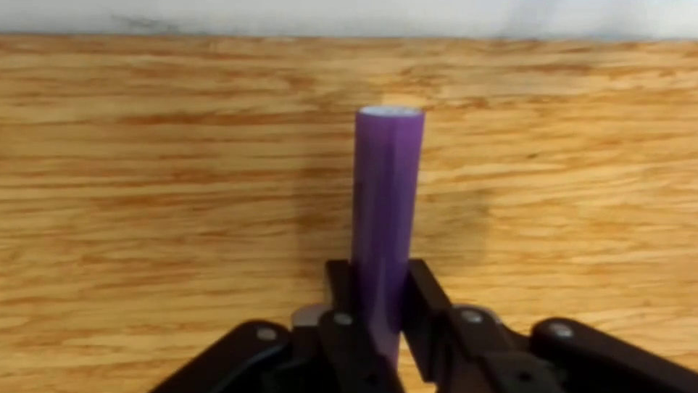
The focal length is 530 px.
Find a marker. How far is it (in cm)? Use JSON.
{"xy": [388, 184], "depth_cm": 14.5}
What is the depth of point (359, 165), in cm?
14.9
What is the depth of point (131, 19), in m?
0.149
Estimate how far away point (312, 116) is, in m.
0.165
